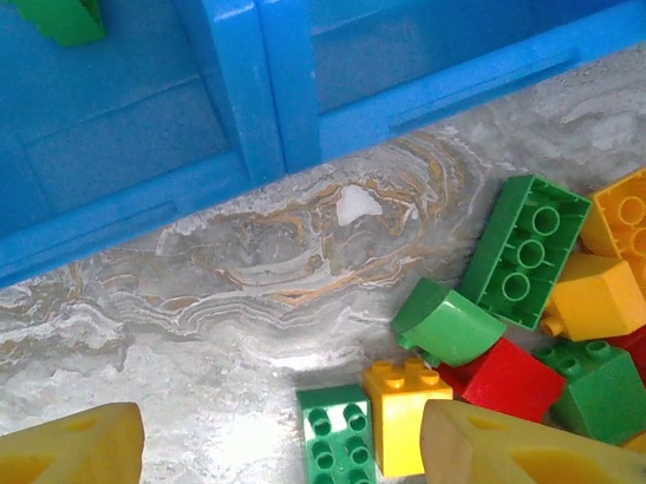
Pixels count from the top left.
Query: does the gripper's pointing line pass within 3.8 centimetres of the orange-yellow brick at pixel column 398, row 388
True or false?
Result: false
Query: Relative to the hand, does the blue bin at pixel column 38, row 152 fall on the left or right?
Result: My answer: left.
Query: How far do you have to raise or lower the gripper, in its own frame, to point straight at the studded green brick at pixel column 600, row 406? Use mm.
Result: Go 80 millimetres down.
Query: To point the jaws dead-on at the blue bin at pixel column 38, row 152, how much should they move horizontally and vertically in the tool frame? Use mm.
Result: The gripper should go 105 millimetres left and 25 millimetres up.
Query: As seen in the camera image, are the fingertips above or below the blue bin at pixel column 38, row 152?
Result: The fingertips appear below the blue bin at pixel column 38, row 152 in the camera image.
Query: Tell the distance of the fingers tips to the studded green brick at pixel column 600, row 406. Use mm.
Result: My estimate: 189 millimetres.
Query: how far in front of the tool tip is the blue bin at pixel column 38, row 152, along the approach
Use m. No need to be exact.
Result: About 0.13 metres along the axis.
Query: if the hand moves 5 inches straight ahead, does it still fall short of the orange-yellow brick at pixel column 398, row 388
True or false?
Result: false
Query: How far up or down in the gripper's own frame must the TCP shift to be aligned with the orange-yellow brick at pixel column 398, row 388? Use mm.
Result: It's 67 millimetres down.
